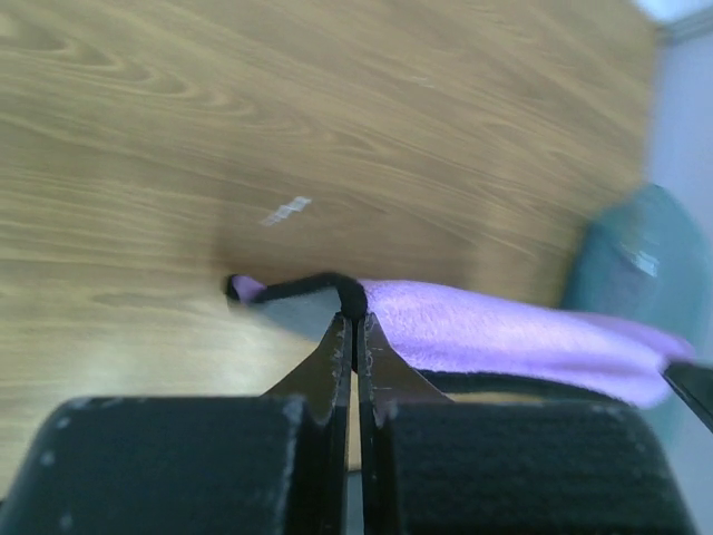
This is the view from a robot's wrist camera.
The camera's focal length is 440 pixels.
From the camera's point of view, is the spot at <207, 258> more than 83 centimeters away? no
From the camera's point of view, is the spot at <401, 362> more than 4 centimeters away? yes
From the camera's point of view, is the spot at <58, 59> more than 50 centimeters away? no
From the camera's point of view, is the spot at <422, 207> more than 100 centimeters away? no
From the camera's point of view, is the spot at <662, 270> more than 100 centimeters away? no
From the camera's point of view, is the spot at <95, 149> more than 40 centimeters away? no
